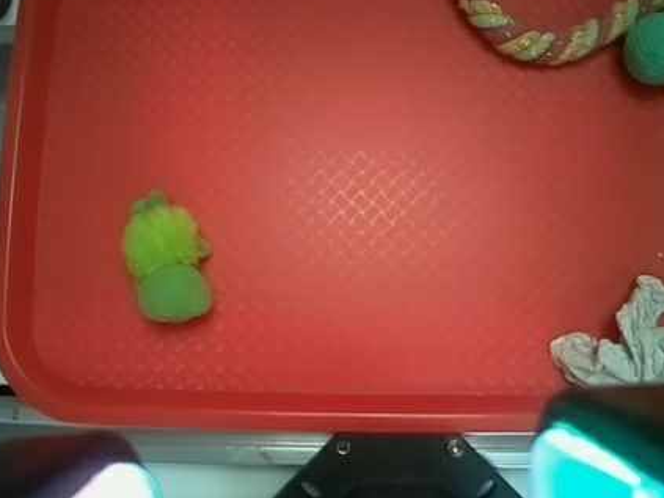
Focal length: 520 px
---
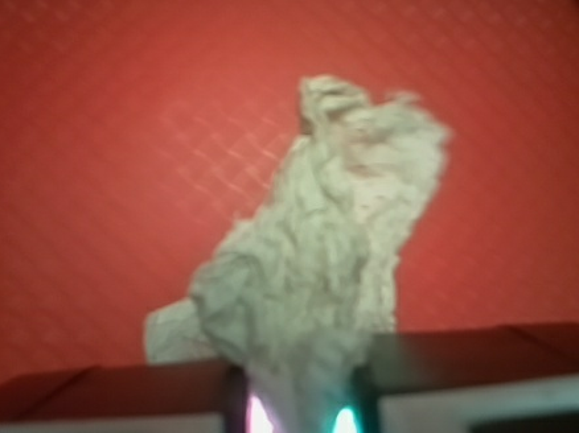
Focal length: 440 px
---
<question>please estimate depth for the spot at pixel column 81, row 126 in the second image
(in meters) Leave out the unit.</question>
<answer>0.153</answer>
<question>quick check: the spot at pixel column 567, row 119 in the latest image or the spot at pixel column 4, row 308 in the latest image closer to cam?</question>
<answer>spot at pixel column 4, row 308 in the latest image</answer>
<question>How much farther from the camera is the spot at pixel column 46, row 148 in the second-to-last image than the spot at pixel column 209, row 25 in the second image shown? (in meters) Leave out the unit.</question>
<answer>0.153</answer>
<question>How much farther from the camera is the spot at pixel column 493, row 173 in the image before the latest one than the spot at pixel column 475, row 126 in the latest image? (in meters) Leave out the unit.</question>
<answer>0.141</answer>
